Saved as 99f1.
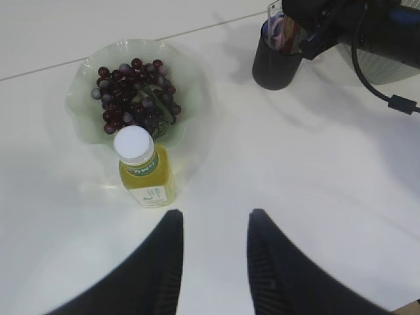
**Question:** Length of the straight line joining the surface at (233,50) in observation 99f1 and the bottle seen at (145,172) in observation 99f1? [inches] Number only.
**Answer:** 14.2

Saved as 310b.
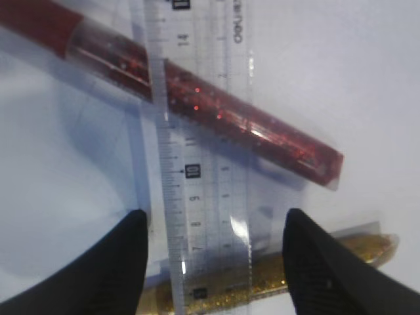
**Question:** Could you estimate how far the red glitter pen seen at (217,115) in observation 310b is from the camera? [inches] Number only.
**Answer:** 3.9

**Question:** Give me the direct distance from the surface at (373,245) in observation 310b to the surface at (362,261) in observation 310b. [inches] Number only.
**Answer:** 1.9

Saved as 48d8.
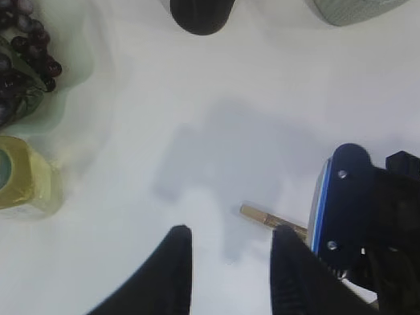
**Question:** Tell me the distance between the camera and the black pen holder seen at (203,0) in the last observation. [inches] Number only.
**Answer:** 17.6

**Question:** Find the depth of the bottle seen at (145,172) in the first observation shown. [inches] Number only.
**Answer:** 14.8

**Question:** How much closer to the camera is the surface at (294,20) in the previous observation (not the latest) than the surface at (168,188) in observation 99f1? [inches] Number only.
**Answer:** 13.1

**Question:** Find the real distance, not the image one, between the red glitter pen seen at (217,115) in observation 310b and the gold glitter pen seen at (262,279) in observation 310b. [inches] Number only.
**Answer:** 2.7

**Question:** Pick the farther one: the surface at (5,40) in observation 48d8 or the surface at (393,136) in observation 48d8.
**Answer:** surface at (393,136) in observation 48d8

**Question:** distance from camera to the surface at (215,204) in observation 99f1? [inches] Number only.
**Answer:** 20.5

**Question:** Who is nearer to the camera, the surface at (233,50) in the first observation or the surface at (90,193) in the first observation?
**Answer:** surface at (90,193) in the first observation

